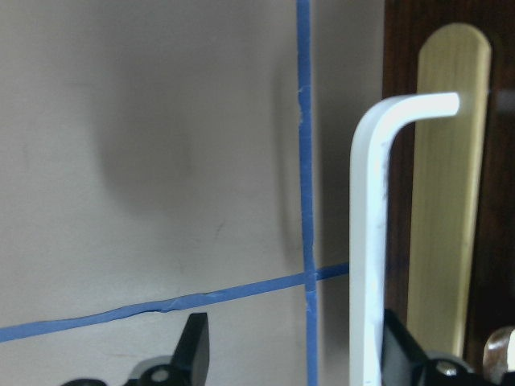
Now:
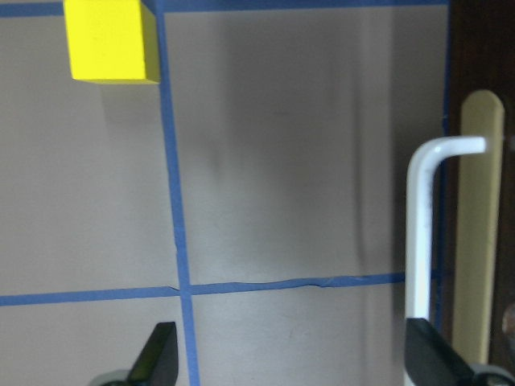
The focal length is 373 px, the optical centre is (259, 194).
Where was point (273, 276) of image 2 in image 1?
[94, 306]
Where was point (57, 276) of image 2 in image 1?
out of view
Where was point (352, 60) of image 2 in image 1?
[176, 16]
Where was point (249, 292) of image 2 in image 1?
[61, 331]
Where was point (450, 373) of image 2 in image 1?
on the gripper
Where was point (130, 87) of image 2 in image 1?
out of view
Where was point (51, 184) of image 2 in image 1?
out of view
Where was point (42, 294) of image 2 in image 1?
out of view
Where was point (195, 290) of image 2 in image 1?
out of view
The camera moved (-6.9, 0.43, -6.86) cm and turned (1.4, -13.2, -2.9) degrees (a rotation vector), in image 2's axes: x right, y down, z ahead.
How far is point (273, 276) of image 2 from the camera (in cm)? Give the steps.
Same point in image 1: (94, 306)
Lens distortion: small
Without the rotation = (94, 306) rotated by (-1.4, 13.2, 2.9) degrees = (183, 302)
Disparity in x = 183 - 273 = -90 px
Pixels from centre = 183 - 259 = -76 px
Depth = (focal length * move right - pixels from centre * move ahead) / disparity = (373 * (-6.9) - (-76) * (-6.86)) / (-90) = (-2573.7 - 521.36) / (-90) = -3095.06 / (-90) = 34.4 cm
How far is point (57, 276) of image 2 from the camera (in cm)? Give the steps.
Same point in image 1: out of view, so can't triangulate
Estimated depth: about 33.2 cm
